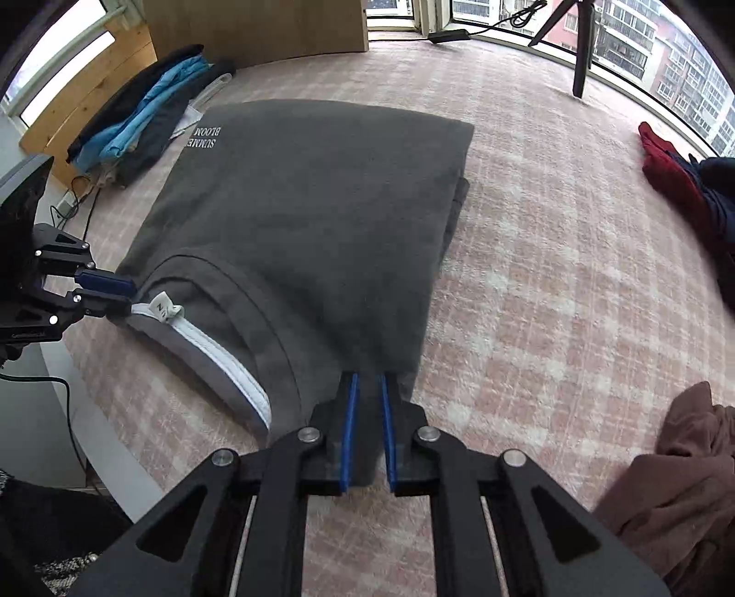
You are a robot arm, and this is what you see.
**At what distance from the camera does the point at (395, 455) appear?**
Around 7.2 cm.

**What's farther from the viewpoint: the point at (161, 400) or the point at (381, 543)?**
The point at (161, 400) lies farther out.

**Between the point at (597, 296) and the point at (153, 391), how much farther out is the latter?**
Close to 2.4 cm.

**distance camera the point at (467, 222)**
17.0 cm from the camera.

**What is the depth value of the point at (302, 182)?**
Looks like 16.6 cm.

